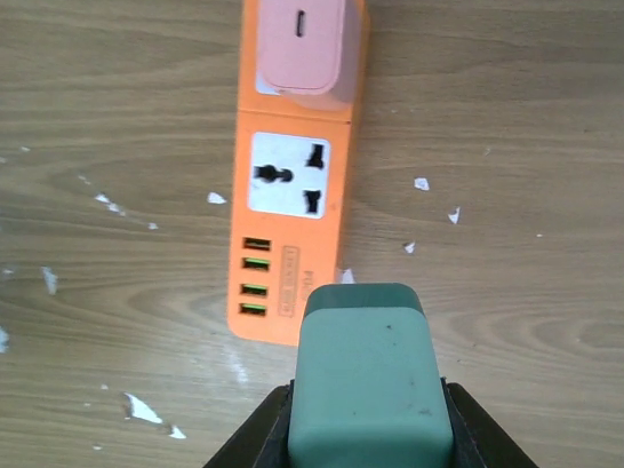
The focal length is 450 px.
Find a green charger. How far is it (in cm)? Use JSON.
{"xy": [369, 447], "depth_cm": 6.7}
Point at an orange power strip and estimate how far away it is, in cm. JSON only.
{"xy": [295, 149], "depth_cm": 18.9}
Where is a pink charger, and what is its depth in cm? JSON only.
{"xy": [309, 47], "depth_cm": 14.0}
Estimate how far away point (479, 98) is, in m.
0.207
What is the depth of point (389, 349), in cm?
8.0
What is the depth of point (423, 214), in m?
0.221
